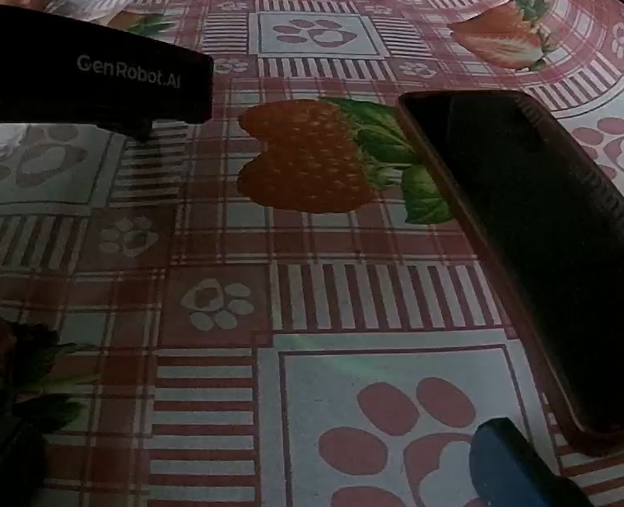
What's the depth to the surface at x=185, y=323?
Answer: Depth: 13.3 cm.
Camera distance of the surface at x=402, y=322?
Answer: The camera is 14.0 cm from the surface at x=402, y=322.
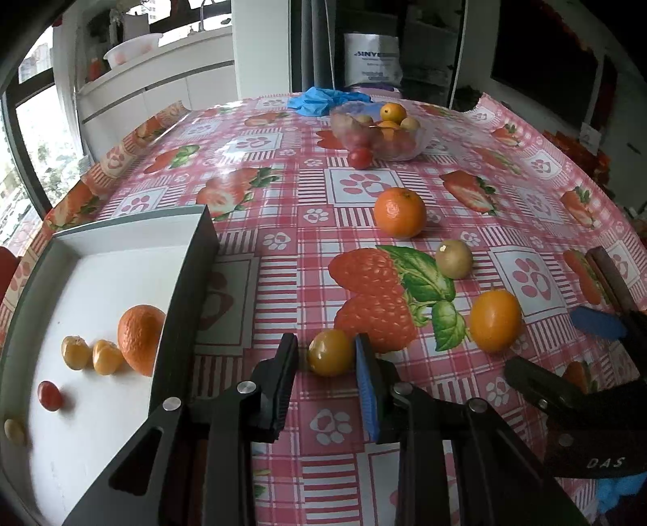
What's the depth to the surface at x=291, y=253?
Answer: Depth: 16.9 cm.
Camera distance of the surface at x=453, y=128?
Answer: The camera is 38.2 cm from the surface at x=453, y=128.
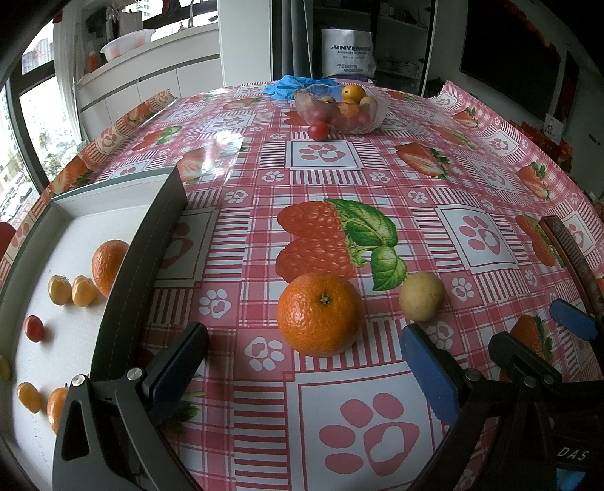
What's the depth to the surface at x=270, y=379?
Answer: Depth: 10.0 cm.
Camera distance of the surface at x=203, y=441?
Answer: The camera is 7.7 cm from the surface at x=203, y=441.
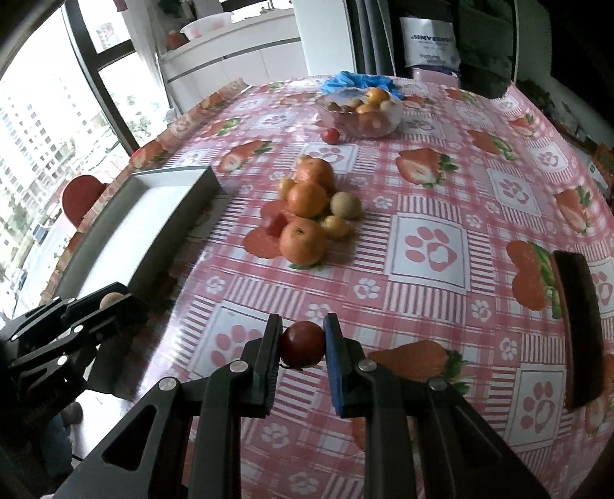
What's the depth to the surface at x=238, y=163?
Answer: Depth: 30.9 cm.
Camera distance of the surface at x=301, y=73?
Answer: The camera is 108.2 cm from the surface at x=301, y=73.
